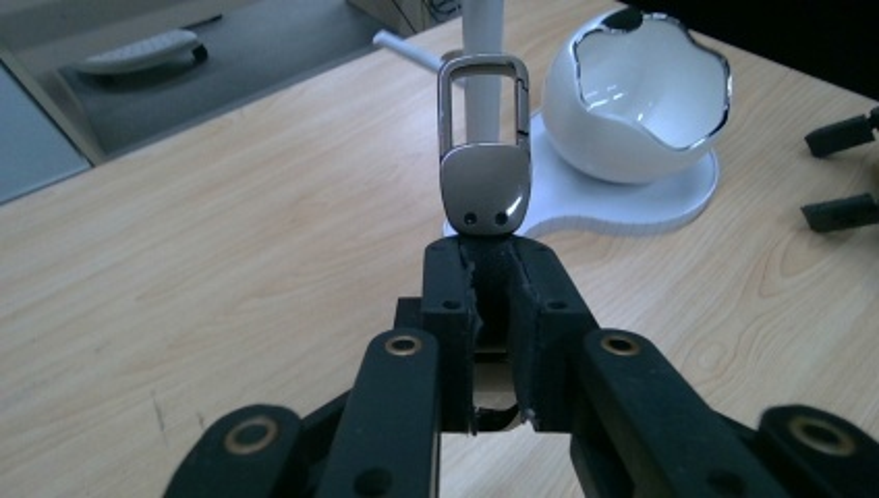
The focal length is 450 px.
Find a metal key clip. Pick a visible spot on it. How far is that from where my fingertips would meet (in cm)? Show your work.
Where the fingertips would meet: pixel (478, 279), depth ~ 11.4 cm
Metal key clip: pixel (484, 169), depth ~ 11.4 cm
Ahead = object depth - fingertip depth = 11.4 - 11.4 = 0.0 cm
Right of the fingertips ~ 0.2 cm
Down from the fingertips ~ -2.8 cm
Distance = sqrt(ahead**2 + right**2 + down**2) = sqrt(0.0**2 + 0.2**2 + (-2.8)**2) = 2.8 cm
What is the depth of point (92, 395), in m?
0.283
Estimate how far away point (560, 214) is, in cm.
34.5
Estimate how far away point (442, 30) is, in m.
0.564
